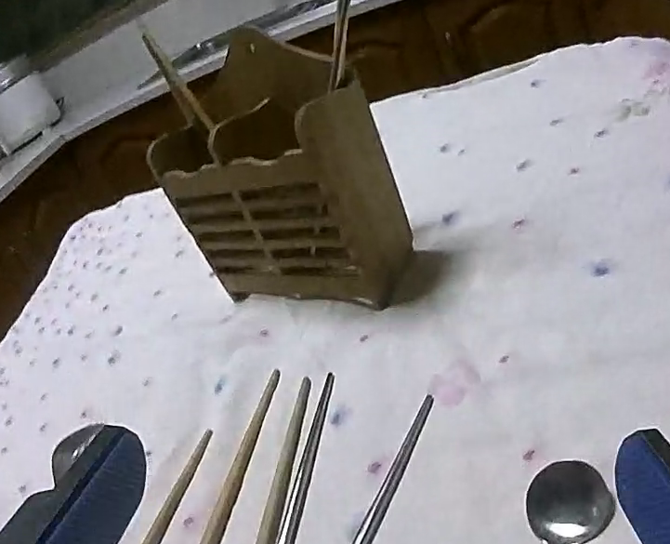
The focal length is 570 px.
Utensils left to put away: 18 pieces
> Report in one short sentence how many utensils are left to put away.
There are 18 pieces left to put away.
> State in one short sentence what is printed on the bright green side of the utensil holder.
The utensil holder is brown, not bright green.
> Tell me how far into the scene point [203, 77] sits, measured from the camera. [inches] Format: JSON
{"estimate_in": 54.5}
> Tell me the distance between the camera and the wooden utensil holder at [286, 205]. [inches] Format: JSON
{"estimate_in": 13.9}
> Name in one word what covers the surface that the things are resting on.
Tablecloth
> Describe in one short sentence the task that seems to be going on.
Chopsticks and spoons seem to be getting sorted into a holder.
